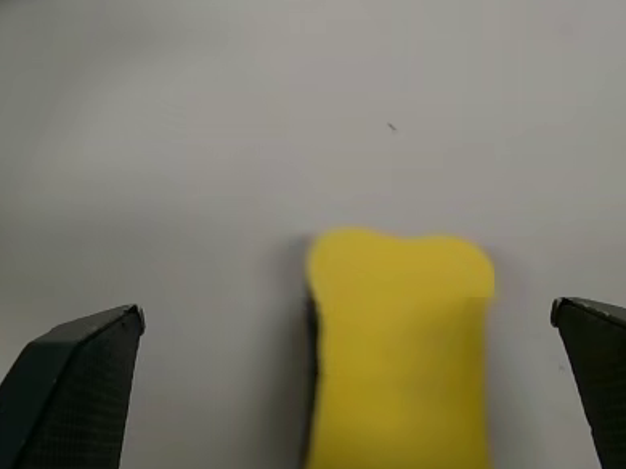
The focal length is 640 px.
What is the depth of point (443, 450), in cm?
11.6
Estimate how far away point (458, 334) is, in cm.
12.7
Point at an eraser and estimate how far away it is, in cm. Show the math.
Pixel: (398, 408)
Opposite edges: (311, 408), (487, 420)
Size in pixels = √((487 - 311)² + (420 - 408)²) = 176 px
True size ≈ 3.3 cm
Distance from the camera = focal length × true size / size in pixels = 640 × 3.3 / 176 = 12.0 cm
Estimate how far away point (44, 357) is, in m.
0.075
